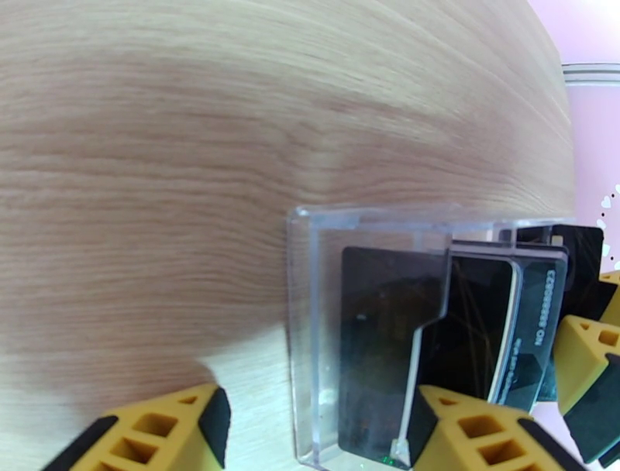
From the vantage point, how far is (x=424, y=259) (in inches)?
3.53

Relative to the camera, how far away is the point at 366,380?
0.099 metres

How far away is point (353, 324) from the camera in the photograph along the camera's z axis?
10.2 centimetres

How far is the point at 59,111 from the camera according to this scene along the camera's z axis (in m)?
0.057

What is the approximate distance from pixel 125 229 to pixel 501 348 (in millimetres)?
108

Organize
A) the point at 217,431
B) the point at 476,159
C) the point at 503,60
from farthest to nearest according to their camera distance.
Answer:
the point at 503,60
the point at 476,159
the point at 217,431

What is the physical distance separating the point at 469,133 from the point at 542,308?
0.357ft

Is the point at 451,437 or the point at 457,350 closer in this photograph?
the point at 451,437

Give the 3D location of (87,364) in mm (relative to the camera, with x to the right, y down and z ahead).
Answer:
(-62, 34, 68)

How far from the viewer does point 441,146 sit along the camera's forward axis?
0.142 metres

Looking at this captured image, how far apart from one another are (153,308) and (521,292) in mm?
110

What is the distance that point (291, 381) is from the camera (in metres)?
0.108

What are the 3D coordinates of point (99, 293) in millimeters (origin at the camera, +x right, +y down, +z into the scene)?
(-55, 13, 70)

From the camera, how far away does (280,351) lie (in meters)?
0.104

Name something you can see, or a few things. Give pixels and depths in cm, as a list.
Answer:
- thin black rectangular credit cards [380,325]: 9.6 cm

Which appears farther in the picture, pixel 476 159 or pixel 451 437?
pixel 476 159

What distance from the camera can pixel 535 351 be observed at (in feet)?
0.290

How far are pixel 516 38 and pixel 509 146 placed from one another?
13.7 centimetres
